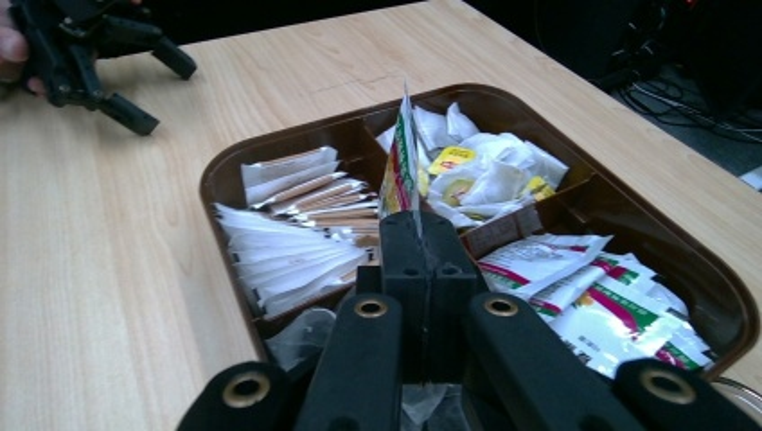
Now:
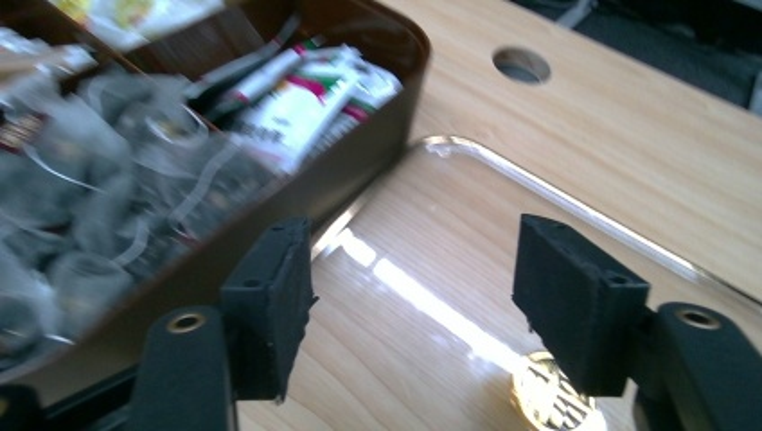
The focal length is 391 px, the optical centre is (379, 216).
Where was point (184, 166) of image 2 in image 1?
hidden
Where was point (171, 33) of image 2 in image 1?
[494, 223]
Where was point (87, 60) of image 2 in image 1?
hidden
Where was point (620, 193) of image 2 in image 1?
out of view
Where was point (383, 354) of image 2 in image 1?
out of view
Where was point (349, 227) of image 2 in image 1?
out of view
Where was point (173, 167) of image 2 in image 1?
hidden
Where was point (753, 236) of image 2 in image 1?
out of view
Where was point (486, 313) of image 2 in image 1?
out of view
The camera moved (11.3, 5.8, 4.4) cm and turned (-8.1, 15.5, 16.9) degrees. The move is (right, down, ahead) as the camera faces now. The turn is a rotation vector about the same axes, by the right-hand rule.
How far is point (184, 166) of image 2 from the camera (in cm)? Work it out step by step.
In image 1: hidden, so can't triangulate
Estimated depth: about 16.1 cm
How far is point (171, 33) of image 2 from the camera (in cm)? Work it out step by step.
In image 1: (494, 223)
Lens distortion: small
Without the rotation = (494, 223) rotated by (8.1, -15.5, -16.9) degrees = (376, 151)
Shift in x = 376 - 171 = 205 px
Pixels from centre = 376 - 379 = -3 px
Depth = (focal length * move right - pixels from centre * move ahead) / shift = (391 * 11.3 - (-3) * 4.4) / 205 = (4418.3 - (-13.2)) / 205 = 4431.5 / 205 = 21.6 cm
